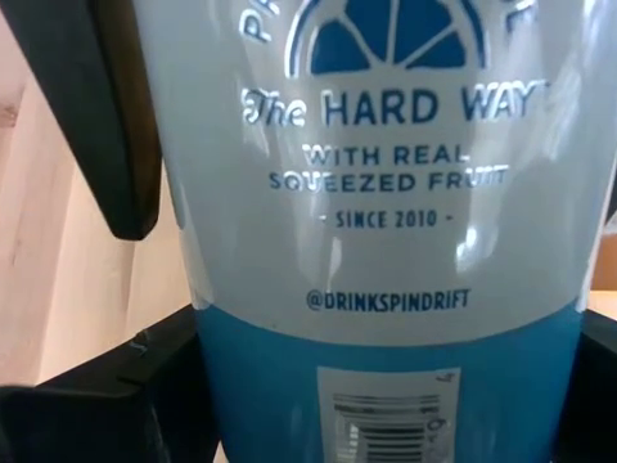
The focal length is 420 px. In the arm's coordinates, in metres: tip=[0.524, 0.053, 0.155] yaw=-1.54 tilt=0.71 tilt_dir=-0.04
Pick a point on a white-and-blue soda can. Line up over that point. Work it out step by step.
White-and-blue soda can: pixel (395, 217)
Spot straight below the gripper: (382, 300)
Error right in the picture ≈ -0.009 m, ignoring height (the point only appears right of the landing spot because of the viewpoint)
Error up in the picture ≈ -0.003 m
Picture right, in the arm's axes = (cos(yaw), sin(yaw)) = (cos(-1.54), sin(-1.54)) = (0.031, -1.000)
Picture up, in the arm's axes = (-sin(yaw), cos(yaw)) = (1.000, 0.031)
Move = error right * picture right + error up * picture up = -0.009 * (0.031, -1.000) + (-0.003) * (1.000, 0.031) = (-0.003, 0.009) m
Goal = tip + move = (0.524, 0.053) + (-0.003, 0.009) = (0.521, 0.062) m
Distance to move = sqrt((-0.003)^2 + 0.009^2) = 0.009 m
Already lined up (within 0.02 m)? 0.009 < 0.02, so yes
